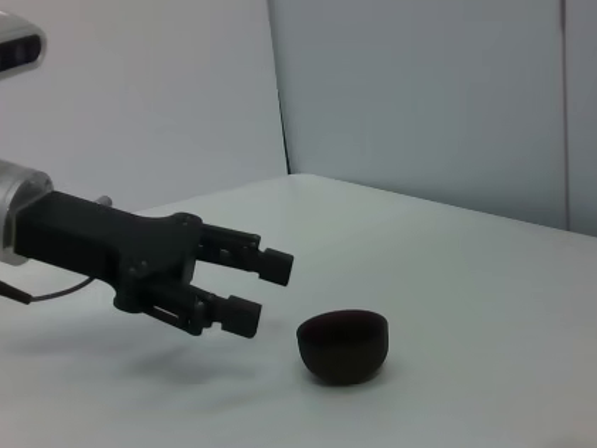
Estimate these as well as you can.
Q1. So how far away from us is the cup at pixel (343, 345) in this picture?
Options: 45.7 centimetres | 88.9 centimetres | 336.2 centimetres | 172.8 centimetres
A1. 45.7 centimetres

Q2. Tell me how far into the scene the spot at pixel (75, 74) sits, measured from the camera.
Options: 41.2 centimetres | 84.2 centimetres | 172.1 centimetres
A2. 84.2 centimetres

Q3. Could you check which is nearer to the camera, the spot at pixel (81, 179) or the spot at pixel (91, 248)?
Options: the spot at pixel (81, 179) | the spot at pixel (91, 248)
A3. the spot at pixel (91, 248)

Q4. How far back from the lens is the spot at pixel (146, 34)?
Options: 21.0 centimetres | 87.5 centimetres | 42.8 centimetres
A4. 87.5 centimetres

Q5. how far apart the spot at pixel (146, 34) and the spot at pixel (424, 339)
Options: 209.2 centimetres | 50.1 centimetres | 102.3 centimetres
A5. 50.1 centimetres

